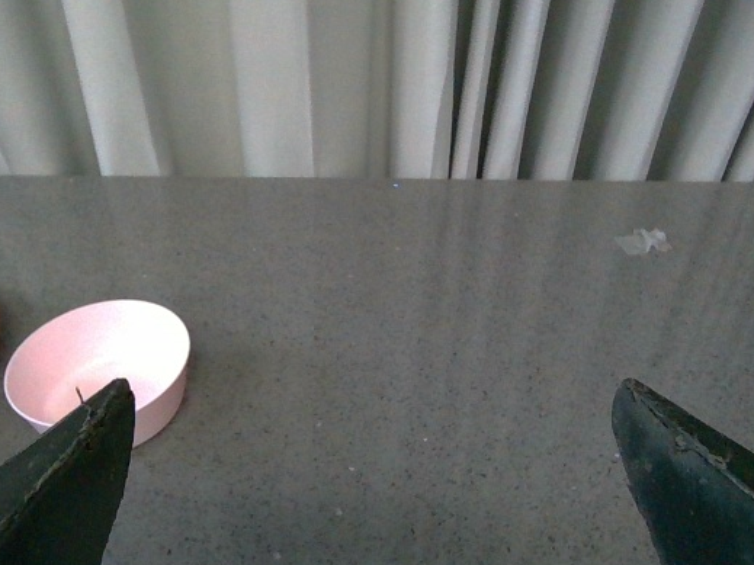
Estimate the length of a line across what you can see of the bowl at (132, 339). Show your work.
True size ~ 12.0 cm
Opposite edges: (13, 355), (184, 379)
Size in the image = sqrt((184 - 13)**2 + (379 - 355)**2) = 173 px
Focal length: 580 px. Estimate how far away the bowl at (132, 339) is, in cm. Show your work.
Distance = focal length * true size / size in the image = 580 * 12.0 / 173 = 40.2 cm
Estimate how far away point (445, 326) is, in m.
0.480
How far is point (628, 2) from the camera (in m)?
0.596
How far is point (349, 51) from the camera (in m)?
0.643
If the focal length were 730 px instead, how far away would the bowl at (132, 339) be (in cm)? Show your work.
Distance = focal length * true size / size in the image = 730 * 12.0 / 173 = 50.6 cm
